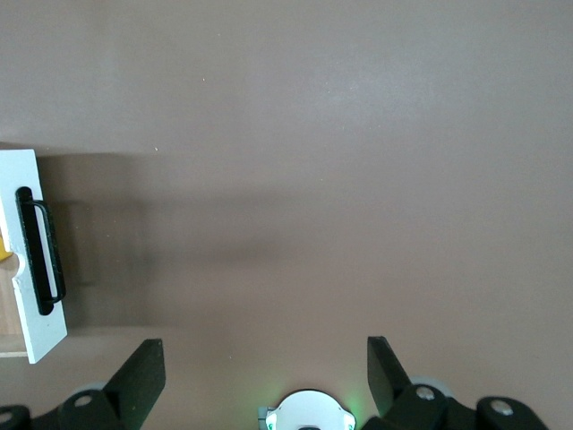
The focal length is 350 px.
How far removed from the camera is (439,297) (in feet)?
2.17

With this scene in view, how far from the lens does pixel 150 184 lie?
2.119 ft

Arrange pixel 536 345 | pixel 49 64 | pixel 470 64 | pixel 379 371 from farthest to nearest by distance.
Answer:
1. pixel 536 345
2. pixel 49 64
3. pixel 470 64
4. pixel 379 371

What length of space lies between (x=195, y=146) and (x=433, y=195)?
1.435 ft

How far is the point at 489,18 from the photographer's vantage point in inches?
21.63

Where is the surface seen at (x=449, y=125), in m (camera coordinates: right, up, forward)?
(0.276, 0.155, 0.591)

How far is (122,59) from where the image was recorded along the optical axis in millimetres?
598

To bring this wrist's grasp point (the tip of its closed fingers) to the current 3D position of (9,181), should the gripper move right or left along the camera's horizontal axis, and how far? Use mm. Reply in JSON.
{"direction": "left", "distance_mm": 385}

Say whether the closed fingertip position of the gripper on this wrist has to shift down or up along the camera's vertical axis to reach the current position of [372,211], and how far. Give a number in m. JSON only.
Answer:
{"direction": "up", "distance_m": 0.068}

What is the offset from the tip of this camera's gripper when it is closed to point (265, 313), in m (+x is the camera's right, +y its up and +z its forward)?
(-0.036, -0.135, 0.529)

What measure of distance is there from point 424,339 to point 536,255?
259 mm

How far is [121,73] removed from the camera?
603mm

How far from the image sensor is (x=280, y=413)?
27.96 inches

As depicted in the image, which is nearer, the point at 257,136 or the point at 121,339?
the point at 257,136

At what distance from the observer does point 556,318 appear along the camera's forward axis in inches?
25.89

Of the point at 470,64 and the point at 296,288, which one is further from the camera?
the point at 296,288

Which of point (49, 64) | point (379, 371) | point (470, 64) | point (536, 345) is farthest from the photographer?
point (536, 345)

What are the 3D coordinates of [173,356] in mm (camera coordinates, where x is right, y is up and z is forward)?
(-244, -297, 729)

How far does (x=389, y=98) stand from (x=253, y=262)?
0.38 m

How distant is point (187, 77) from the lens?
1.964 ft

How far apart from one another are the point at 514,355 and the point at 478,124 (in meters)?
0.46

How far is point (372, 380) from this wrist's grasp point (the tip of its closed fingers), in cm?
5.2

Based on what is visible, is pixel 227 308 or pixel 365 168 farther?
pixel 227 308

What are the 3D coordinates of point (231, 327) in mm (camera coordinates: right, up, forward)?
(-117, -226, 704)

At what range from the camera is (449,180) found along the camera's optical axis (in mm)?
612

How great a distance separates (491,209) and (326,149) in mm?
316

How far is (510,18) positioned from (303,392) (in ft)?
2.55
